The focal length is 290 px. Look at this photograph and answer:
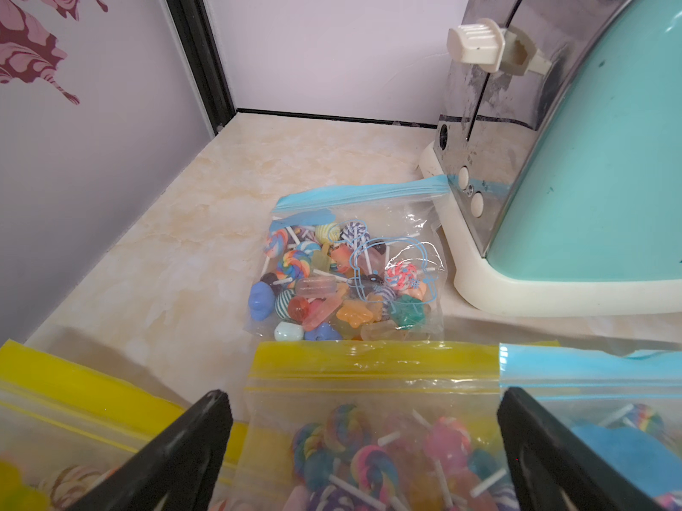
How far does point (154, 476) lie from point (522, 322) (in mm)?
207

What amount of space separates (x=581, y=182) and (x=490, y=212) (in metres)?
0.048

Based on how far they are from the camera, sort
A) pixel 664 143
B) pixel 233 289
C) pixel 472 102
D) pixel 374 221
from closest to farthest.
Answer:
pixel 664 143, pixel 472 102, pixel 233 289, pixel 374 221

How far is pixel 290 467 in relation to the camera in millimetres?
131

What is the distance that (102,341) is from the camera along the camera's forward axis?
19.6 cm

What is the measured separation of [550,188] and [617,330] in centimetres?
13.2

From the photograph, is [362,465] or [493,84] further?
[493,84]

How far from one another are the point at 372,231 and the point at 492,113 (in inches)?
4.46

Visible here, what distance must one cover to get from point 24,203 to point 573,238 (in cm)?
38.0

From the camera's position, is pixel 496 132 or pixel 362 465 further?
pixel 496 132

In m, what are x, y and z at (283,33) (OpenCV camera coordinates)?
(-0.073, -0.265, 0.364)

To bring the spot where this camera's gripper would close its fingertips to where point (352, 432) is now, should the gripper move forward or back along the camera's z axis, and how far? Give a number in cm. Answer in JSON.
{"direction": "forward", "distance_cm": 4.0}

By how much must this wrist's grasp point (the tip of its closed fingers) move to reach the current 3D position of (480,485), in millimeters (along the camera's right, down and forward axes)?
(52, 43, 23)

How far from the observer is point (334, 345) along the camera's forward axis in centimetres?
15.5

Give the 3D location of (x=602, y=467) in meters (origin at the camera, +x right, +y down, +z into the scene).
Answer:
(0.059, 0.045, 0.061)

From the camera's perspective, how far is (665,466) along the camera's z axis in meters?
0.112

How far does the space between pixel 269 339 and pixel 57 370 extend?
0.323 ft

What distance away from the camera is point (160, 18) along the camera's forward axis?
338 mm

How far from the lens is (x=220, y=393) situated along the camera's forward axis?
0.314 ft

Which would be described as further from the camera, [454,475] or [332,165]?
[332,165]

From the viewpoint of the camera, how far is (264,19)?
358 millimetres

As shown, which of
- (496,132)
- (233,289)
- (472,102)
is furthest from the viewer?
(233,289)

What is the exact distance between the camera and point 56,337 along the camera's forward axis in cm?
20.0

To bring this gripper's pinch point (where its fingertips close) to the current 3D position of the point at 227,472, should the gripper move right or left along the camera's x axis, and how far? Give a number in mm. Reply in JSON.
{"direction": "left", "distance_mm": 59}

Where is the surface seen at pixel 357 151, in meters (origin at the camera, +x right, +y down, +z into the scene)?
(0.021, -0.120, 0.351)

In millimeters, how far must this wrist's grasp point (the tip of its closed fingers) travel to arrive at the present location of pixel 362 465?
48

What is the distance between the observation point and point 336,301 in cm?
18.7
